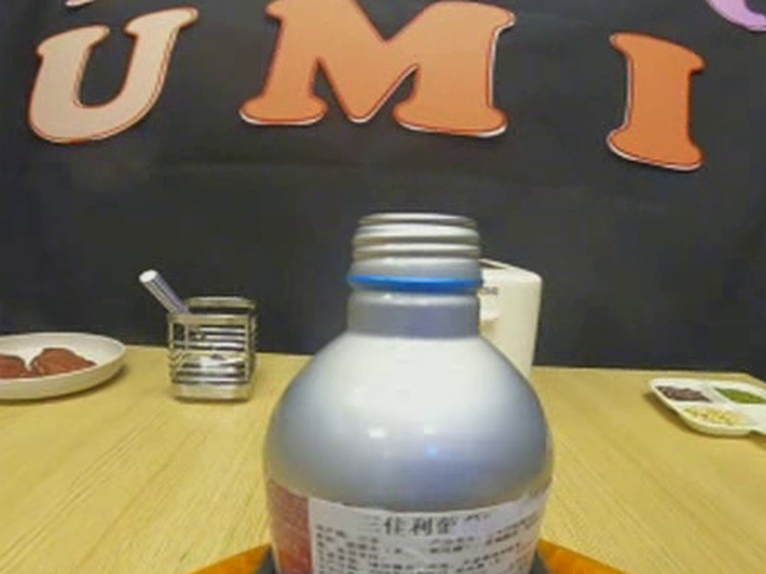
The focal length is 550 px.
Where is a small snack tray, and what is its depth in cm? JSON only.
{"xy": [729, 405], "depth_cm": 52.8}
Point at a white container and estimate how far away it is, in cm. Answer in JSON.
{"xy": [512, 314], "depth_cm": 48.2}
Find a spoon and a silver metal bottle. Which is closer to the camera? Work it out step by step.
Spoon: pixel (163, 292), depth ≈ 45.2 cm
Silver metal bottle: pixel (407, 474), depth ≈ 9.8 cm
Comparison: 9.8 < 45.2
Answer: silver metal bottle
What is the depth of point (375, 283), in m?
0.109
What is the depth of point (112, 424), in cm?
42.2
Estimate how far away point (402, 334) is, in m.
0.109
